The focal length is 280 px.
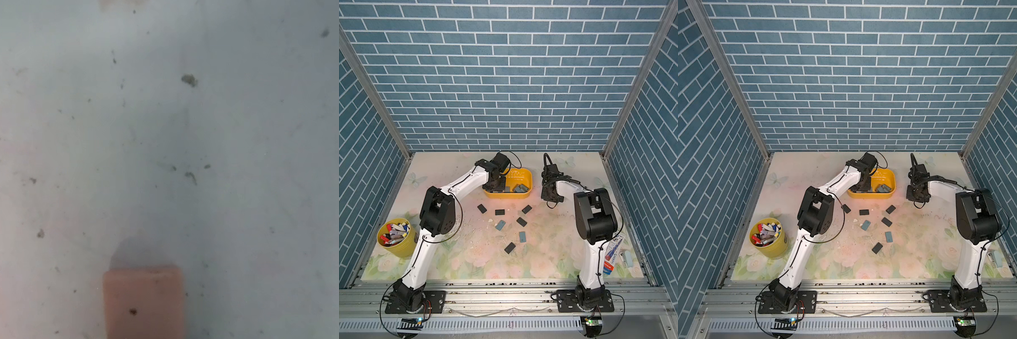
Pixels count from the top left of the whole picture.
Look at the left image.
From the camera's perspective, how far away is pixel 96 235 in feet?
0.307

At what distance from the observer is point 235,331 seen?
3.79 inches

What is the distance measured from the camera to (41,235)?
0.302ft

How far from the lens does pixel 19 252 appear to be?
91mm

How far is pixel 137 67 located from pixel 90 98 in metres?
0.018

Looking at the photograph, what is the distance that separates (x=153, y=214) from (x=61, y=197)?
32 mm

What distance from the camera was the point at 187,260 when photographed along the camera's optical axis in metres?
0.096

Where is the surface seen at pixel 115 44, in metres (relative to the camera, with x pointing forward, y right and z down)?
(0.096, -0.018, -0.038)

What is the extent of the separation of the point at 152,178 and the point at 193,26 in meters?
0.048

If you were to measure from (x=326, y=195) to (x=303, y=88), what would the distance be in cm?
3.4

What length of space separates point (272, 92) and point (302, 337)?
0.078 m

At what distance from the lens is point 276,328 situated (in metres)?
0.097

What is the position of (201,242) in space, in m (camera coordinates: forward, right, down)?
(0.096, 0.010, 0.024)

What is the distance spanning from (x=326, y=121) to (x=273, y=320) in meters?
0.064

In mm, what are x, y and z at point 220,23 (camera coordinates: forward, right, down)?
(98, 16, -43)

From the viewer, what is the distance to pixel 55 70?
94 millimetres

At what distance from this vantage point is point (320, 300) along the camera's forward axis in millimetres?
99

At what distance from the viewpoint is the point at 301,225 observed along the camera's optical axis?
0.324 feet
